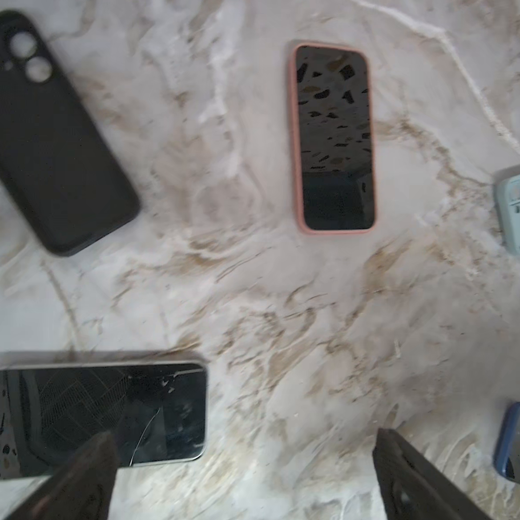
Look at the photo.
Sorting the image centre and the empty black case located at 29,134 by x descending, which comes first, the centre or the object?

The centre

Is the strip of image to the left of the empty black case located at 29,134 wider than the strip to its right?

No

